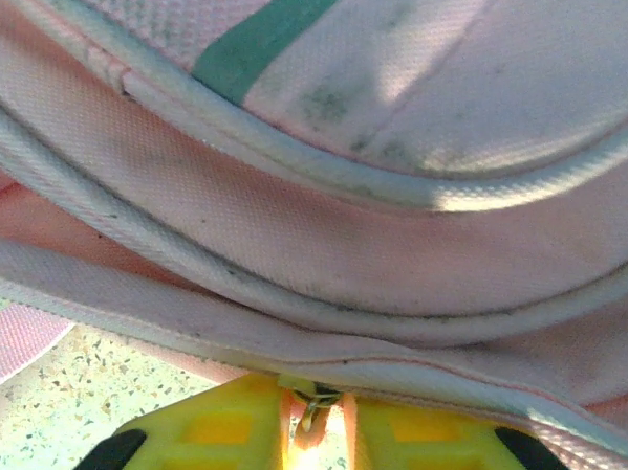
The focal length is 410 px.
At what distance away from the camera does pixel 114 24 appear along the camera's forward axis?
61mm

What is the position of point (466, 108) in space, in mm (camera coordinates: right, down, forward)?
(25, -21, 66)

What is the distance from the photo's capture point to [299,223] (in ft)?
0.245

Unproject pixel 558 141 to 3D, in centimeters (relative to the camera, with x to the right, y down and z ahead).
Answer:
(3.9, -1.5, 6.5)

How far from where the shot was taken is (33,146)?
69 mm

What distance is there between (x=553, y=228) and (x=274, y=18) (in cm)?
6.1

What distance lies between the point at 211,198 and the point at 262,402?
3.7cm

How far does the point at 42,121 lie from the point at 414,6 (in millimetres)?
65

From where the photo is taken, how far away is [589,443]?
6.2 cm

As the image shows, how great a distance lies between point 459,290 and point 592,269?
2.6 cm

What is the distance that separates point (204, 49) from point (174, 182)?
23 millimetres

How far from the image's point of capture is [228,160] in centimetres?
7.2

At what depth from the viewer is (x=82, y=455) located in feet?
0.494

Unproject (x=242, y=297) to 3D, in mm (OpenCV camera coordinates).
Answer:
(-13, 12, 75)

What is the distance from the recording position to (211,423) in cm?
7.1

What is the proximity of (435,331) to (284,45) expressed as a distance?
0.185 ft

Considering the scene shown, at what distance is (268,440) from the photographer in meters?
0.062

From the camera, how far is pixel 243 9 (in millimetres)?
63
